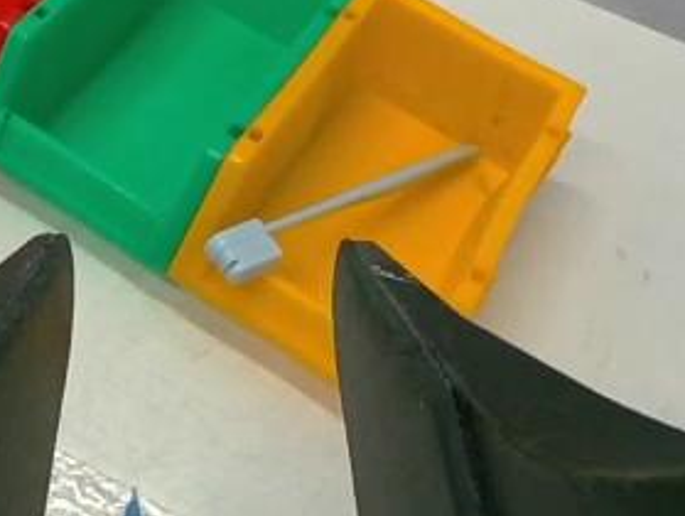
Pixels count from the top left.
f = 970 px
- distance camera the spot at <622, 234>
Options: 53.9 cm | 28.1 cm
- 53.9 cm
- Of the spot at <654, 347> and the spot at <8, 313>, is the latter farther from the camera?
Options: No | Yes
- No
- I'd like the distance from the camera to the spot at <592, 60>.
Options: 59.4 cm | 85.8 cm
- 59.4 cm
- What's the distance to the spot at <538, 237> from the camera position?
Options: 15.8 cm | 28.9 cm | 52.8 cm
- 52.8 cm
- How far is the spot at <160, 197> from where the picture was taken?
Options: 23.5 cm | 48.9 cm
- 48.9 cm
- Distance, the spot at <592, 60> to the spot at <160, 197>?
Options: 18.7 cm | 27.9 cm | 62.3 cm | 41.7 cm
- 27.9 cm
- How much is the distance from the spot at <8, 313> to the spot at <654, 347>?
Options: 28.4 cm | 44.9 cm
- 44.9 cm
